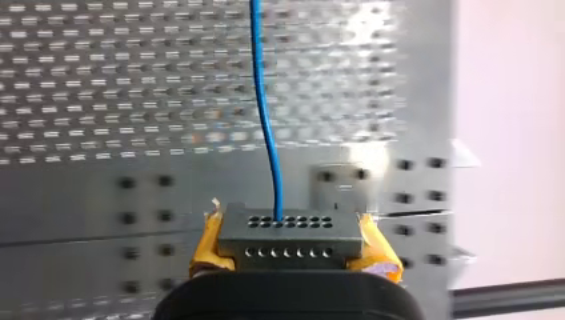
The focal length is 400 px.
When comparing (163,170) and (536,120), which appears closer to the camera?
(163,170)

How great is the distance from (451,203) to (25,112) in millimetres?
371

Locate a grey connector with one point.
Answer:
(287, 231)

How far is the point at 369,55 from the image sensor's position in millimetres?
348

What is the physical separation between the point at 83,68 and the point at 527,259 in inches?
18.13

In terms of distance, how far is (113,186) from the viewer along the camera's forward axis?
337mm

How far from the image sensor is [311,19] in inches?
13.42

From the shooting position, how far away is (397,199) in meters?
0.363

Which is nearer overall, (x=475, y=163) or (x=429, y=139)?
(x=429, y=139)

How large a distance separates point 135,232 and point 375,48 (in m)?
0.259

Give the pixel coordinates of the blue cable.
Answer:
(267, 119)

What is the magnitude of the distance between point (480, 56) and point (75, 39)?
13.86 inches

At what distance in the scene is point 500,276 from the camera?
42.1 centimetres

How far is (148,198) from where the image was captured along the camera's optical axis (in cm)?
34.1

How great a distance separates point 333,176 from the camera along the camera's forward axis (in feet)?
1.150

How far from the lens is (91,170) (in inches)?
13.16

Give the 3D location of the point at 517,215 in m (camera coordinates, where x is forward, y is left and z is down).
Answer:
(0.406, -0.235, 0.044)

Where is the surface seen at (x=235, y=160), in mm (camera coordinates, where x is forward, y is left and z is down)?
(345, 42, -9)

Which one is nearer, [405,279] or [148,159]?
[148,159]
